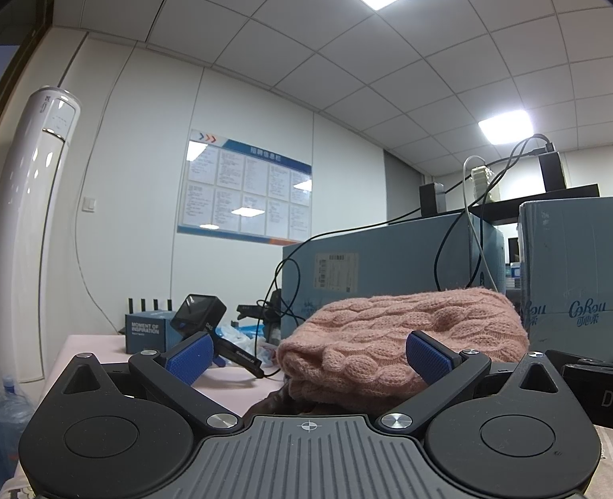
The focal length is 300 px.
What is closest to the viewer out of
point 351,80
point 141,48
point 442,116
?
point 141,48

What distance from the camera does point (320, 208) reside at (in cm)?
266.9

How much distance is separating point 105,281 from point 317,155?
6.812 ft

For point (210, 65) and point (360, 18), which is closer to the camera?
point (360, 18)

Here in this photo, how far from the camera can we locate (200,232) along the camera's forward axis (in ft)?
6.296

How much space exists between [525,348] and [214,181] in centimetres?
209.8

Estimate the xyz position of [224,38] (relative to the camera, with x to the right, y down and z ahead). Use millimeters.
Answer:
(-587, -1509, 1665)

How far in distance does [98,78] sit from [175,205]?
3.710 ft

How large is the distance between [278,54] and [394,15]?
35.62 inches

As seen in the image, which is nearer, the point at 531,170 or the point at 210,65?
the point at 210,65

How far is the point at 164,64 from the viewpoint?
1.732 meters

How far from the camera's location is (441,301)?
0.233 metres

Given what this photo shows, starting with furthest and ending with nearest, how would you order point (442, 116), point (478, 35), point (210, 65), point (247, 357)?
point (442, 116) > point (210, 65) > point (478, 35) > point (247, 357)

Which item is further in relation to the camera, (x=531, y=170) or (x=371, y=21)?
(x=531, y=170)

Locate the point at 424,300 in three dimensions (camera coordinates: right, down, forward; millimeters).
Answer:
(105, 45, 247)

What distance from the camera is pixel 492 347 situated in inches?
6.45

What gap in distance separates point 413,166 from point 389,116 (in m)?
1.332

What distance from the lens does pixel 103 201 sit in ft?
4.871

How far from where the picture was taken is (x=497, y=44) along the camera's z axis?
1434 millimetres

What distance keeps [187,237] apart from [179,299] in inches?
16.13

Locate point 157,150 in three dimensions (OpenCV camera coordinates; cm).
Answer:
(-99.4, -66.6, 173.6)

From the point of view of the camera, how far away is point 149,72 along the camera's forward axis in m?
1.663

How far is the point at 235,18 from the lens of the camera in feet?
4.873
